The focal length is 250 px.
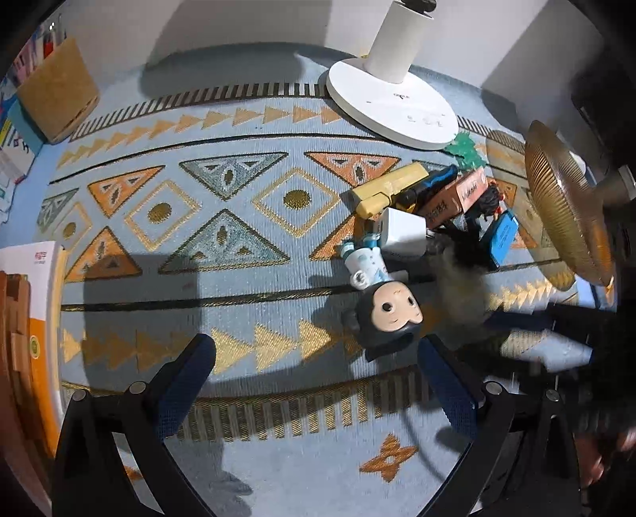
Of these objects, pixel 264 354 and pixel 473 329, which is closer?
pixel 264 354

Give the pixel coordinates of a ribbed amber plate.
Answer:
(565,203)

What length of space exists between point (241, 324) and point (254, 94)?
8.36 inches

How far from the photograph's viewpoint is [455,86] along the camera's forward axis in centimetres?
26.7

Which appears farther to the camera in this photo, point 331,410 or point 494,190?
point 494,190

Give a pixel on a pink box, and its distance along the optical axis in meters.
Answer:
(457, 197), 0.139 meters

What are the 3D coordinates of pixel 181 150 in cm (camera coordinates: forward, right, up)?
(16.3, -11.1, 9.5)

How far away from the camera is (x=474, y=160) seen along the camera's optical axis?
0.20 metres

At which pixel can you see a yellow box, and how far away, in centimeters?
[388, 189], 16.9 centimeters

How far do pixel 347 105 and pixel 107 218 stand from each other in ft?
0.75

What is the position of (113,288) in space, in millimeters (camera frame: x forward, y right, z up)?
(126, -139, -16)

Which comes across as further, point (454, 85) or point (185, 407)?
point (454, 85)

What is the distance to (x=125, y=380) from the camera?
0.11m

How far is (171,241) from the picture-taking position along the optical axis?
0.14m

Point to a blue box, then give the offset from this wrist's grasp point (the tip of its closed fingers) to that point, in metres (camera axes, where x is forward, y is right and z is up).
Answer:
[503, 239], offset (0.051, 0.180, 0.060)

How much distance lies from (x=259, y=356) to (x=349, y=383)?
0.06 meters

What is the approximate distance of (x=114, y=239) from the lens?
135 mm

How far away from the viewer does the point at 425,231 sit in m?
0.15

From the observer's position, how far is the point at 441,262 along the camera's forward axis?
0.17 metres

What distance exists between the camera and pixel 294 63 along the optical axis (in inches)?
8.69

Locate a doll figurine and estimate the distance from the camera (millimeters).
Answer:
[384,296], 111 millimeters

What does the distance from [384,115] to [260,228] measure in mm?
156

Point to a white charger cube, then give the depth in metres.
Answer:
(404, 233), 0.142 metres
